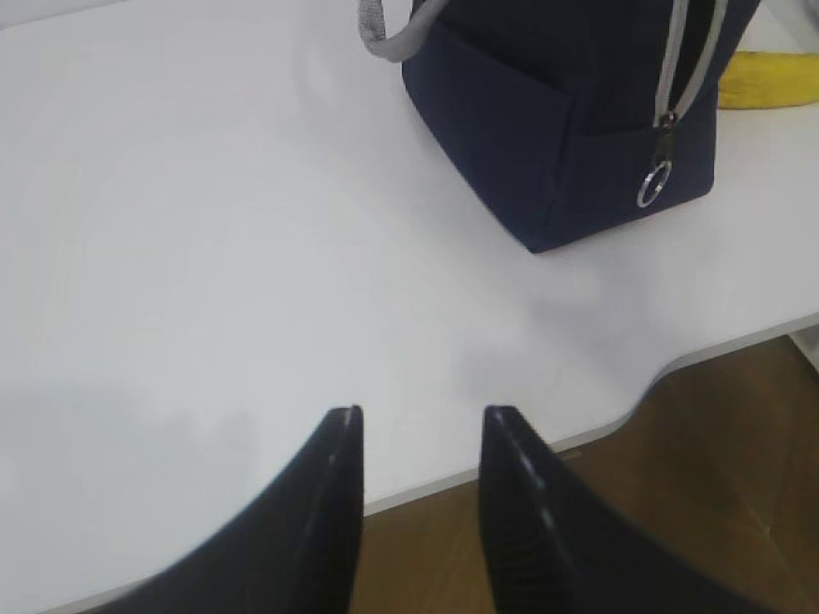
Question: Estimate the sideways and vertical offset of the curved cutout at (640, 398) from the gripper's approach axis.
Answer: right by 5.1 inches, down by 4.6 inches

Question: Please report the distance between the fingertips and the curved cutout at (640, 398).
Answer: 10.9 inches

